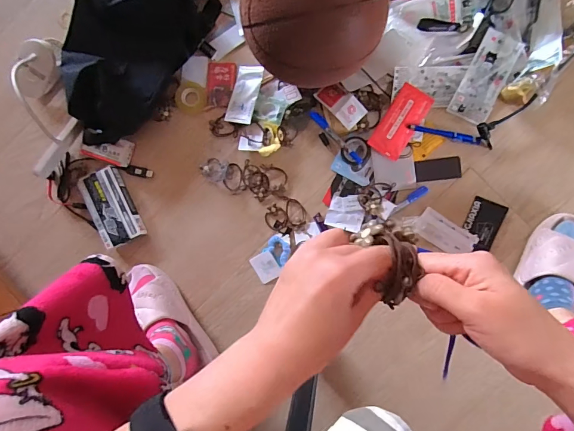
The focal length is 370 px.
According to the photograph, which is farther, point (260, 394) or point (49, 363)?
point (49, 363)

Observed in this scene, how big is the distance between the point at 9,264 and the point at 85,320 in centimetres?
44.1

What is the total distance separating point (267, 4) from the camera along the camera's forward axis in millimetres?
513

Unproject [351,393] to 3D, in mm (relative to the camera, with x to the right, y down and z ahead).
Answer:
(122, 339, 706)

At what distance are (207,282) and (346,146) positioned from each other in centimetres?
37.7

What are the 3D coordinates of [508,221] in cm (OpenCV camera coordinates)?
(41.3, 1.2, 69.0)

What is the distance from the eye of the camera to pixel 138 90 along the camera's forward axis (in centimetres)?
68.6

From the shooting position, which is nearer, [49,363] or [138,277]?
[49,363]

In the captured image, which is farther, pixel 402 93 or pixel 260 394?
pixel 402 93

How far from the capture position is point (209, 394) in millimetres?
234

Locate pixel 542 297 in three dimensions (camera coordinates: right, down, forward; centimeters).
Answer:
(42.3, 13.6, 61.4)

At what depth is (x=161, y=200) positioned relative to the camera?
2.389 ft

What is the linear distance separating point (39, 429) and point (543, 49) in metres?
0.874

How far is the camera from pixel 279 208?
71.5 centimetres

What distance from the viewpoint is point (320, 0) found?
0.473 metres

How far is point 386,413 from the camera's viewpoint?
1.515 feet

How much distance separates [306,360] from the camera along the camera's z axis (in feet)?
0.773

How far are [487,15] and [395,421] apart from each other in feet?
2.261

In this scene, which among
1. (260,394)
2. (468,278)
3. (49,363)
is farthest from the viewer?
(49,363)

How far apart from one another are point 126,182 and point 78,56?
0.757ft

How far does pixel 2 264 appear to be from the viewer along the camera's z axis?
0.741m

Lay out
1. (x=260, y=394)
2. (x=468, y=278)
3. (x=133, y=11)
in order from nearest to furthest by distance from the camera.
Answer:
(x=260, y=394) < (x=468, y=278) < (x=133, y=11)

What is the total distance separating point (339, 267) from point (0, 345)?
0.311 m
